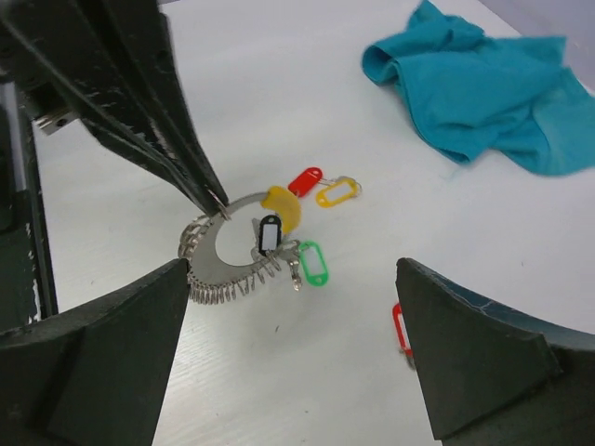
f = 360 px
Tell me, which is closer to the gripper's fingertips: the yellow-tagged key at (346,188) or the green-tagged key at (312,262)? The green-tagged key.
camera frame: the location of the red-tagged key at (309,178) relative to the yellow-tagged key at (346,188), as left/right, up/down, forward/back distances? Left 41 millimetres, up 11 millimetres, forward 5 millimetres.
